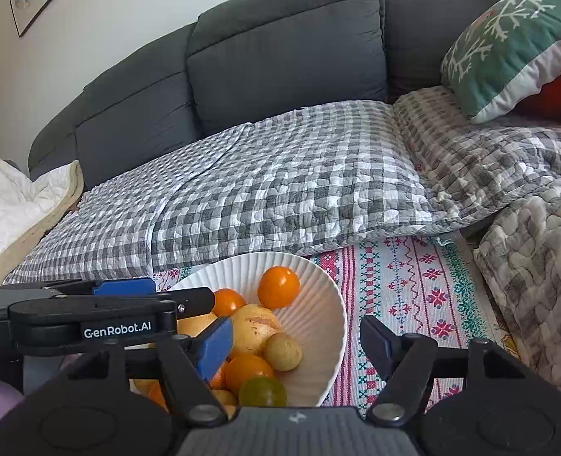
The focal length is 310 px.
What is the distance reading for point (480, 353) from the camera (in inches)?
2.73

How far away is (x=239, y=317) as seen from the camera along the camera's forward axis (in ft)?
0.742

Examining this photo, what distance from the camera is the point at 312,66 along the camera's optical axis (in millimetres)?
691

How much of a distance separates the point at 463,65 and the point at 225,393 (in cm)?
45.4

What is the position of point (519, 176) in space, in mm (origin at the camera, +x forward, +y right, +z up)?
(215, 212, 51)

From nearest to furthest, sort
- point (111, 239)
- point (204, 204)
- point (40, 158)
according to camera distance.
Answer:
point (204, 204), point (111, 239), point (40, 158)

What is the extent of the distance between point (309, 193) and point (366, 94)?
48.5 centimetres

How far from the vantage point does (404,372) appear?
6.9 centimetres

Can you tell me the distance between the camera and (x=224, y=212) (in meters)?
0.386

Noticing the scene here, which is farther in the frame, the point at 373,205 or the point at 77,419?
the point at 373,205

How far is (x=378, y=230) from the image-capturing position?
0.904ft

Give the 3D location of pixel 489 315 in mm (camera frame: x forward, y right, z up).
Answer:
(188, 157, -63)

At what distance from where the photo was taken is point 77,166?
104.1cm

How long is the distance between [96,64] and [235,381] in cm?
146.7

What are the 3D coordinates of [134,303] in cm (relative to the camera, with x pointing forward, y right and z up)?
(14.1, -7.4, -3.7)

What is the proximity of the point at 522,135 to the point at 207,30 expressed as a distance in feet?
2.935

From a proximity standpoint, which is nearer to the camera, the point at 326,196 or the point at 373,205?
the point at 373,205

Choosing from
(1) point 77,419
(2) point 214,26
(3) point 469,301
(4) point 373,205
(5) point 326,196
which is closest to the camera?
(1) point 77,419

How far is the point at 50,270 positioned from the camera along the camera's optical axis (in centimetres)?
53.2

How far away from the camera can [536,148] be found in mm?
220

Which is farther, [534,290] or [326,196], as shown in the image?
[326,196]

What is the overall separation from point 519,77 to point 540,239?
20.8 cm

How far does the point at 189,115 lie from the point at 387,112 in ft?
1.940
